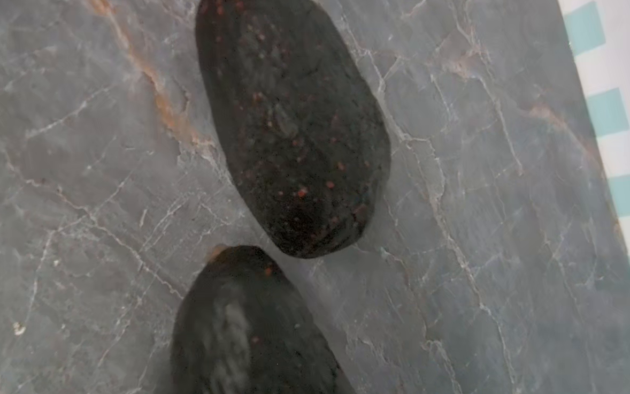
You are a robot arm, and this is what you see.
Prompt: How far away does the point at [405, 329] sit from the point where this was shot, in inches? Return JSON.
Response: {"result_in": 7}

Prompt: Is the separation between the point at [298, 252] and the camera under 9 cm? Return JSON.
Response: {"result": false}

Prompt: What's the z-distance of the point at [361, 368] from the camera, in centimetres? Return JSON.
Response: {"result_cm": 16}

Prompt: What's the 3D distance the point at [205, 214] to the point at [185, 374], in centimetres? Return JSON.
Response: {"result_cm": 6}

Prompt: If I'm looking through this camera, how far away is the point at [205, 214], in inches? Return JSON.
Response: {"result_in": 5}

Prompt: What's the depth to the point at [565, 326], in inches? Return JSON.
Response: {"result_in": 10}

